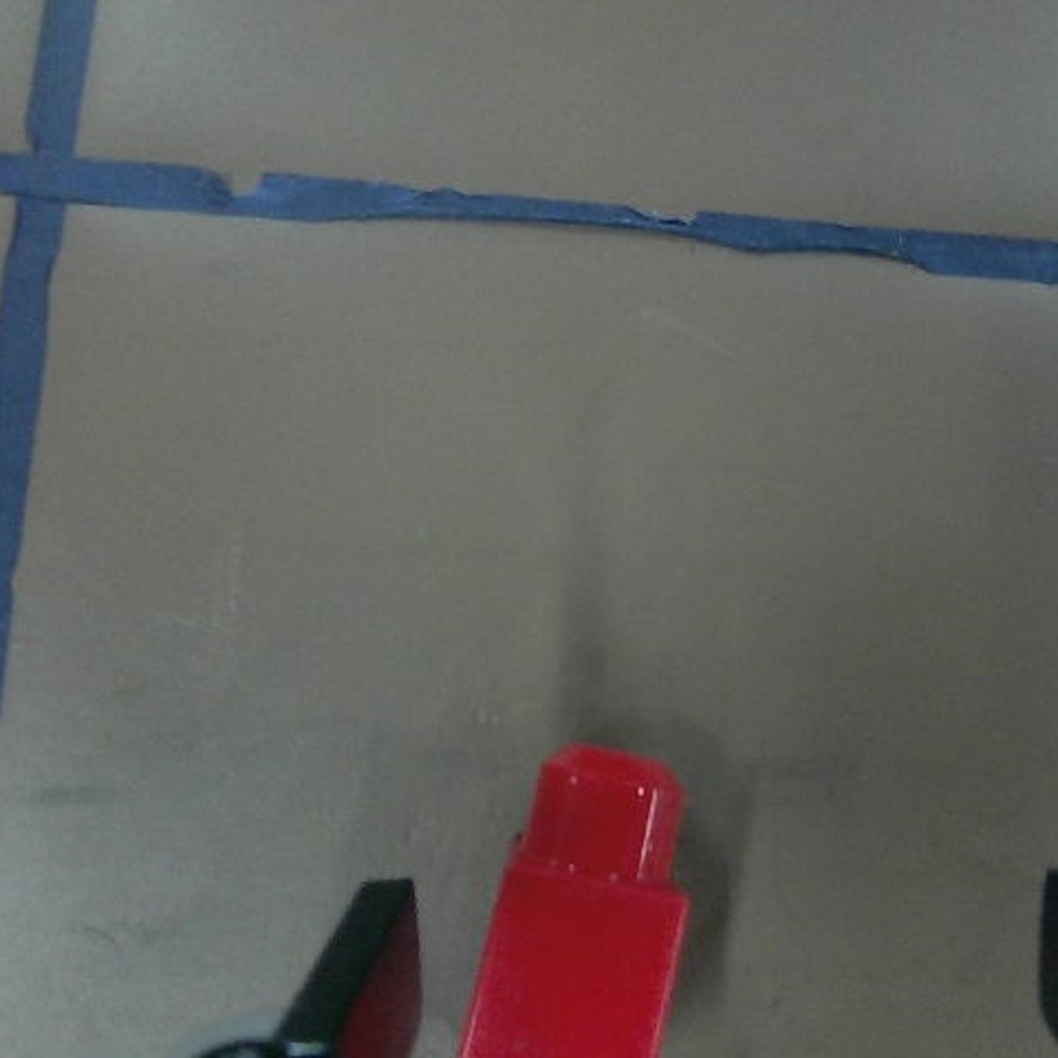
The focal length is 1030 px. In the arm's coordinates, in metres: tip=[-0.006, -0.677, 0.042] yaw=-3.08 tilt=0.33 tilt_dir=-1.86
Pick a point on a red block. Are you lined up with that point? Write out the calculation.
Red block: at (578, 968)
Where the gripper would land: (685, 865)
Offset right in the image ~ -0.022 m
Offset up in the image ~ -0.012 m
Image right, in the arm's axes = (cos(yaw), sin(yaw)) = (cos(-3.08), sin(-3.08)) = (-0.998, -0.062)
Image up, in the arm's axes = (-sin(yaw), cos(yaw)) = (0.062, -0.998)
Move = offset right * image right + offset up * image up = -0.022 * (-0.998, -0.062) + (-0.012) * (0.062, -0.998) = (0.021, 0.013) m
Goal = tip + move = (-0.006, -0.677) + (0.021, 0.013) = (0.015, -0.664) m
Length of the move = sqrt(0.021**2 + 0.013**2) = 0.025 m
Lined up (within 0.02 m)? 0.025 >= 0.02, so no
